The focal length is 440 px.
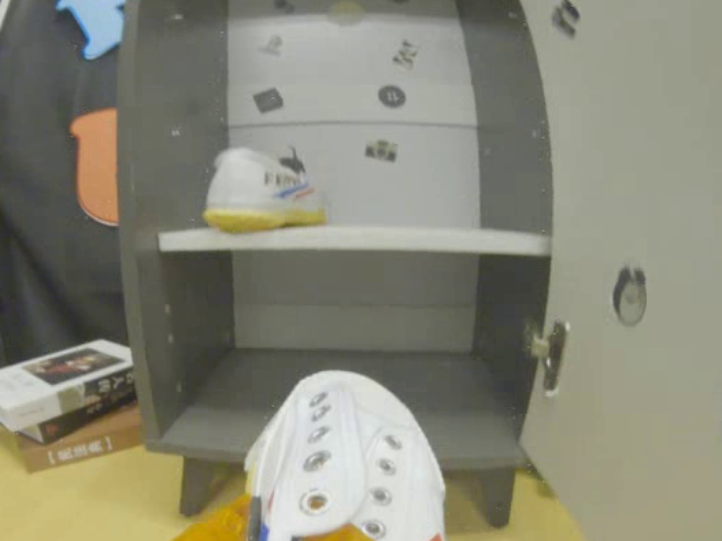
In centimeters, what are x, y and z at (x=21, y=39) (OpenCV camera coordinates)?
(-80.1, -74.9, 72.2)

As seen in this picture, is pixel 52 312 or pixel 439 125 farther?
pixel 52 312

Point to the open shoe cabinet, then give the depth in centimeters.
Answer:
[184, 165], 40.9 centimeters

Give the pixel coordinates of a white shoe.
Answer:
(351, 464)

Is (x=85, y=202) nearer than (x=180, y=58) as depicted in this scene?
No

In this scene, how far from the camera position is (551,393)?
1.051 ft

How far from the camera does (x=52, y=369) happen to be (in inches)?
19.84

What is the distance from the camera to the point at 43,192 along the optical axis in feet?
2.499

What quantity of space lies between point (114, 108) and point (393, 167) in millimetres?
625

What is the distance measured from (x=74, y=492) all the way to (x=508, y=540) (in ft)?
1.656

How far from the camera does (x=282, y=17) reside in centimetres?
55.5

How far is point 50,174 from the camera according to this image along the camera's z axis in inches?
29.98

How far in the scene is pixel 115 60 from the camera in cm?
77.2

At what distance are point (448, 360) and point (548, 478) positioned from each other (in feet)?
0.884

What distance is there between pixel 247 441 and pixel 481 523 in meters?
0.277

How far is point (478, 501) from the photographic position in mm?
426

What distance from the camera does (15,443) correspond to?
17.93 inches

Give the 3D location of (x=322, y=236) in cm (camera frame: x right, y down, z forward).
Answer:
(-2.9, -3.1, 34.2)

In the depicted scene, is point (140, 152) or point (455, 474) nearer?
point (140, 152)
